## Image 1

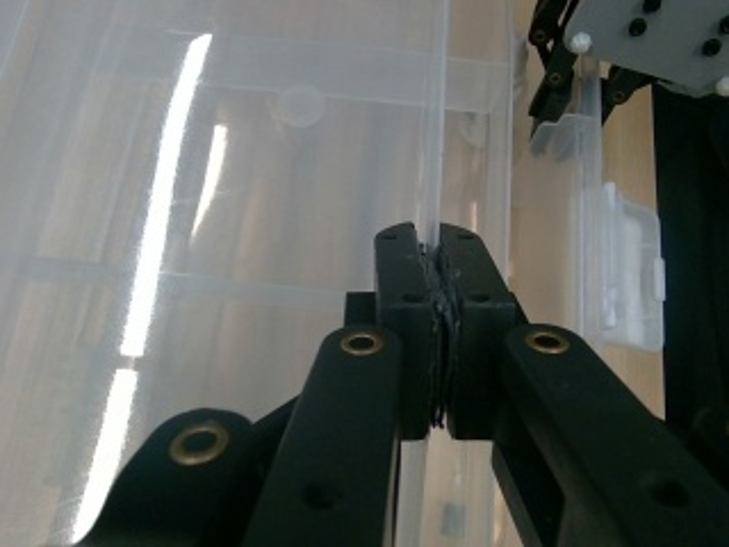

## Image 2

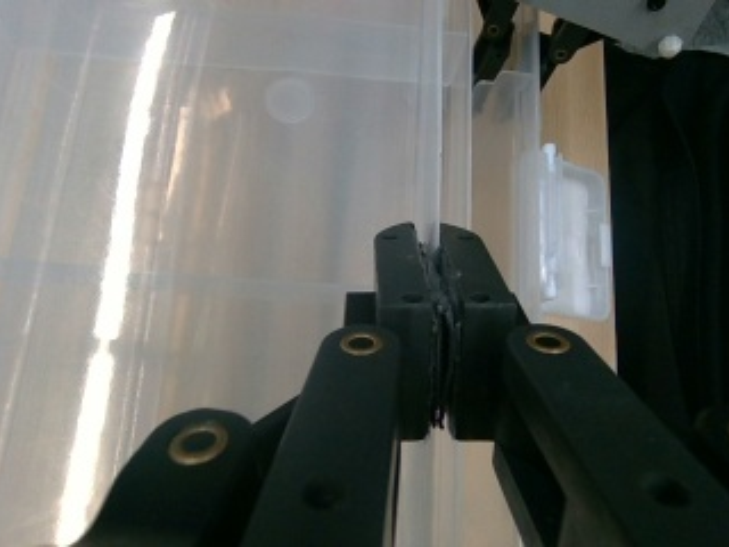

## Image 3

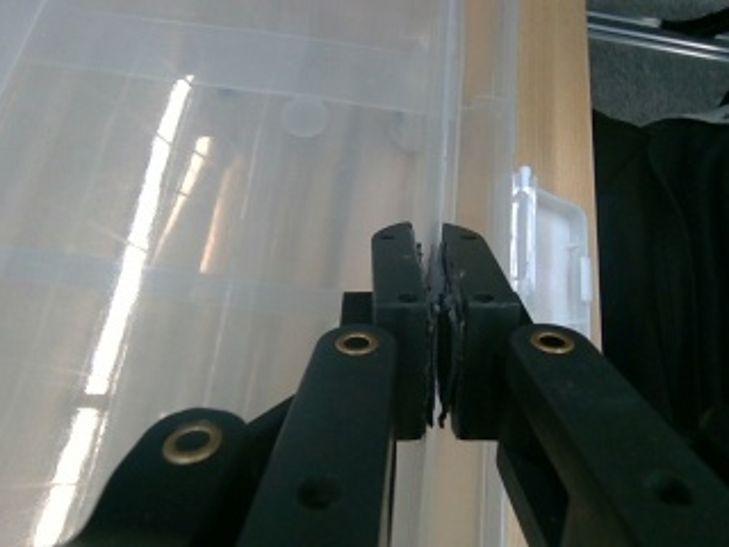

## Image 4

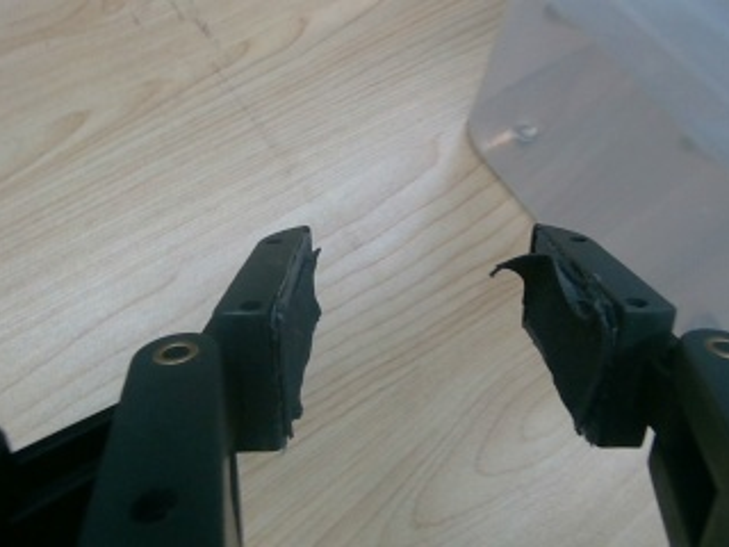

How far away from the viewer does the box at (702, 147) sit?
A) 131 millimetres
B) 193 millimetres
A
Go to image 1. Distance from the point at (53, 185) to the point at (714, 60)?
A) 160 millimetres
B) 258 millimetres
B
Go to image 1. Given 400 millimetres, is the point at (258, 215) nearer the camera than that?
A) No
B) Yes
B
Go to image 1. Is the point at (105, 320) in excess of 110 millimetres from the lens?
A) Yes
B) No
A
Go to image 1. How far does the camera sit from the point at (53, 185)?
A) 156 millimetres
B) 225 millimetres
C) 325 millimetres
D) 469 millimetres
B
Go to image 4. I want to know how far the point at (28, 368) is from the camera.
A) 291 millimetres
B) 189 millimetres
B
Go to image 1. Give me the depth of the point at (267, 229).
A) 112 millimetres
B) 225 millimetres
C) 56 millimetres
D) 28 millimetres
B
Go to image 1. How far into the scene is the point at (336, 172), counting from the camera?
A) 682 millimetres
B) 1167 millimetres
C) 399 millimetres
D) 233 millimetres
D
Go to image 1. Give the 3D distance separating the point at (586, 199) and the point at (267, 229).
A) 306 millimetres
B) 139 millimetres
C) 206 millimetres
B
